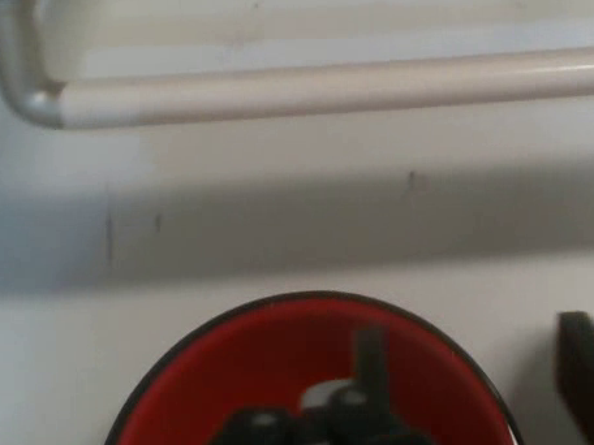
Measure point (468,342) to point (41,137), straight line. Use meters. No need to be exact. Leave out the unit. 0.26
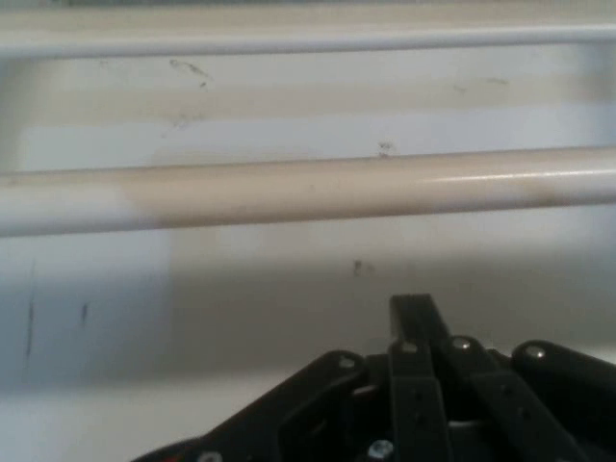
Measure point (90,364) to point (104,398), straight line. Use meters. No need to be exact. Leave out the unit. 0.02
